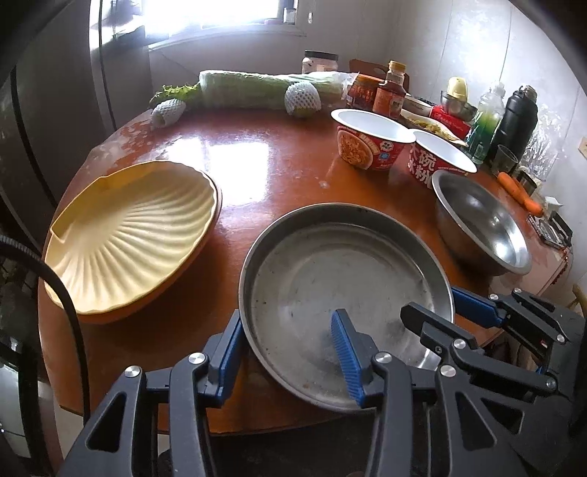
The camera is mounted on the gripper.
[request] camera-to-point [299, 178] minus camera-to-point [477, 337], in cm? Number only.
[reply] 9.7
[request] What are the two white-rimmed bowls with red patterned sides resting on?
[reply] On the brown table
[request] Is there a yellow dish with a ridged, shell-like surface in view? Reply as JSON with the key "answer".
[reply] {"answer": "yes"}
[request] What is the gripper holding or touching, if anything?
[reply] The gripper's black fingers are at the edge of a round grey dish and appear to be touching it.
[request] Which is the more faraway one, the brown table @ [279, 173] or the yellow shell plate @ [128, 239]?
[reply] brown table
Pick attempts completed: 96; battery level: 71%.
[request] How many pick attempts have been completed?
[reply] 96 pick attempts have been completed.
[request] How far does the camera sit from the round steel pan @ [341, 279], in cm? Number only.
[reply] 14.9
